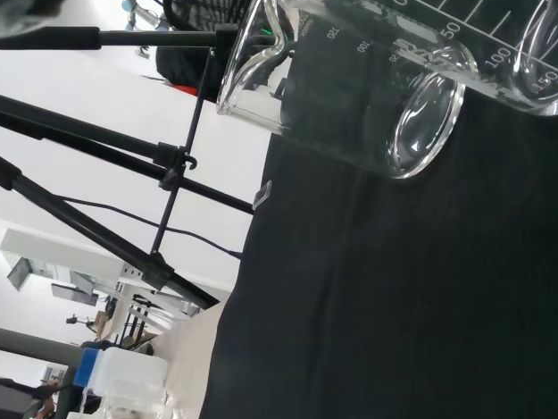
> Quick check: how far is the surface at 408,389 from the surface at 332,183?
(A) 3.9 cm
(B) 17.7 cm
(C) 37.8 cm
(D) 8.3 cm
(B)
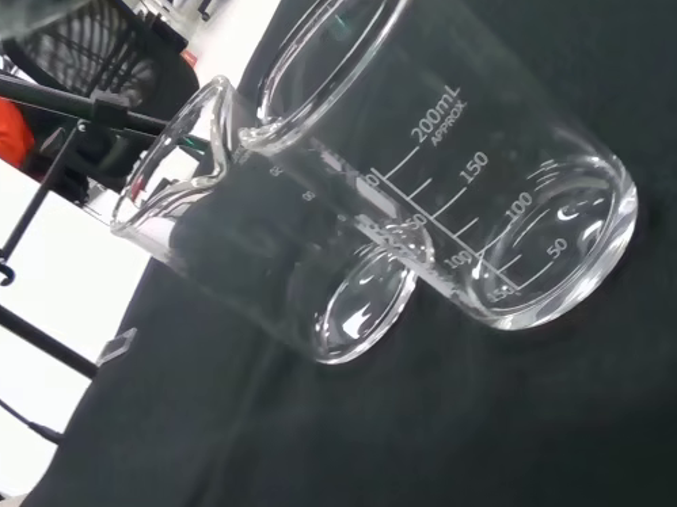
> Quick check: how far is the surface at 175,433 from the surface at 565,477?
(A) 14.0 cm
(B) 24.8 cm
(B)
